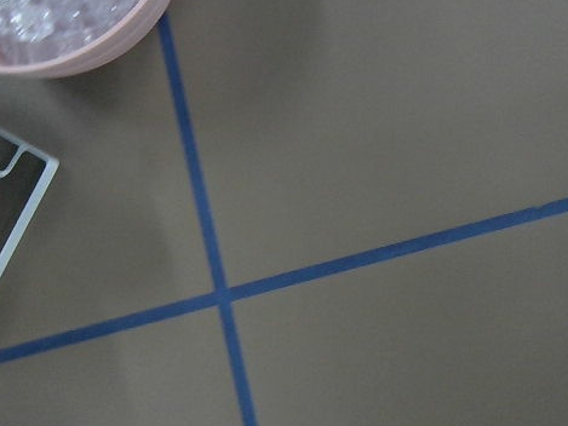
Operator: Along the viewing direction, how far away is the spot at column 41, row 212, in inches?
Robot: approx. 16.8 inches
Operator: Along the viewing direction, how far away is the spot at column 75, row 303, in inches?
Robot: approx. 16.6 inches
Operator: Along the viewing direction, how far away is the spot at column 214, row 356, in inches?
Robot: approx. 16.2 inches
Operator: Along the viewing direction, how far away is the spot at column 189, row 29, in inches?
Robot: approx. 16.6 inches
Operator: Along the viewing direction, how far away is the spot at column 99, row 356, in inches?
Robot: approx. 16.5 inches
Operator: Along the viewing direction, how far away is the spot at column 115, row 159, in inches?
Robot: approx. 16.7 inches
